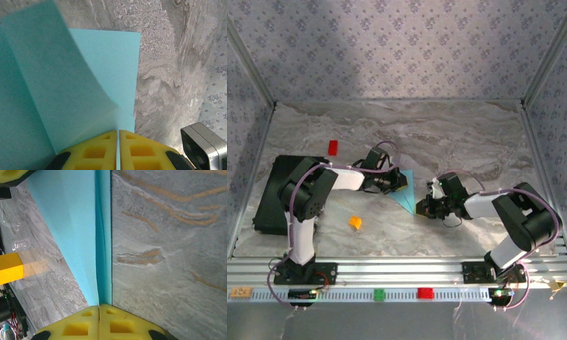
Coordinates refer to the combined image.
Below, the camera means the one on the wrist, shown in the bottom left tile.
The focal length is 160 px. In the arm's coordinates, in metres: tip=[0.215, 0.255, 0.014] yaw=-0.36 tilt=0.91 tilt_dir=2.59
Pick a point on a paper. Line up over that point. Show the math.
Paper: at (76, 217)
Going straight down, the gripper lands at: (104, 310)
Offset right in the image ≈ -0.019 m
Offset up in the image ≈ 0.055 m
Image right, in the arm's axes = (cos(yaw), sin(yaw)) = (cos(-0.36), sin(-0.36)) = (0.936, -0.352)
Image up, in the arm's axes = (-sin(yaw), cos(yaw)) = (0.352, 0.936)
Move = offset right * image right + offset up * image up = -0.019 * (0.936, -0.352) + 0.055 * (0.352, 0.936) = (0.002, 0.058) m
Goal = tip + move = (0.215, 0.255) + (0.002, 0.058) = (0.217, 0.313) m
Length of the move = sqrt(0.002^2 + 0.058^2) = 0.058 m
Lined up before the move (within 0.02 m)? 0.058 >= 0.02, so no
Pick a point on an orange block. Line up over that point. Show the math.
Orange block: at (5, 267)
Going straight down, the gripper lands at: (104, 310)
Offset right in the image ≈ -0.192 m
Offset up in the image ≈ -0.023 m, ignoring height (the point only appears above the landing spot because of the viewpoint)
Image right, in the arm's axes = (cos(yaw), sin(yaw)) = (cos(-0.36), sin(-0.36)) = (0.936, -0.352)
Image up, in the arm's axes = (-sin(yaw), cos(yaw)) = (0.352, 0.936)
Move = offset right * image right + offset up * image up = -0.192 * (0.936, -0.352) + (-0.023) * (0.352, 0.936) = (-0.188, 0.046) m
Goal = tip + move = (0.215, 0.255) + (-0.188, 0.046) = (0.027, 0.301) m
Length of the move = sqrt((-0.188)^2 + 0.046^2) = 0.194 m
Lined up before the move (within 0.02 m)? 0.194 >= 0.02, so no
